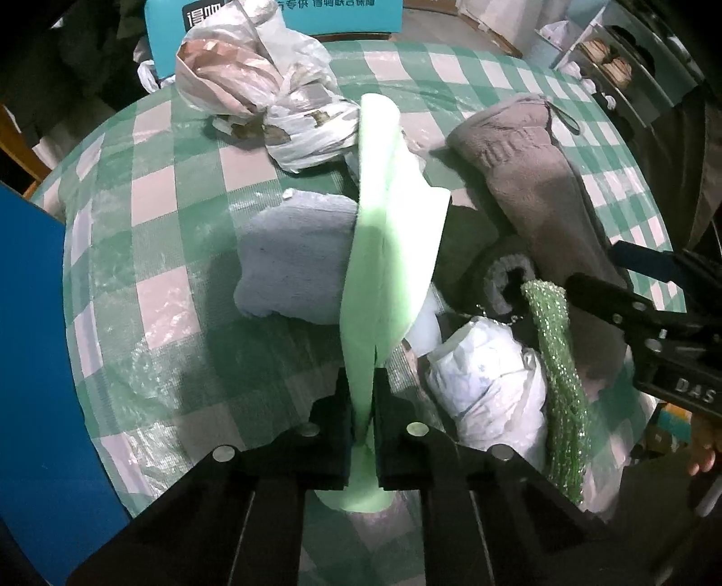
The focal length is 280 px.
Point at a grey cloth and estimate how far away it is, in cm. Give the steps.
Location: (294, 249)
Opposite edges: (286, 316), (302, 191)
Size in pixels = sqrt((302 - 286)**2 + (316 - 191)**2) = 126 px
True size ~ 4.5 cm
Distance = focal length * true size / size in pixels = 280 * 4.5 / 126 = 10.0 cm
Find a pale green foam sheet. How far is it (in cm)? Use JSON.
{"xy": [402, 214], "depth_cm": 10.9}
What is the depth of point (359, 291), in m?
0.093
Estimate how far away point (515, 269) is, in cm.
10.1
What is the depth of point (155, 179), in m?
0.118
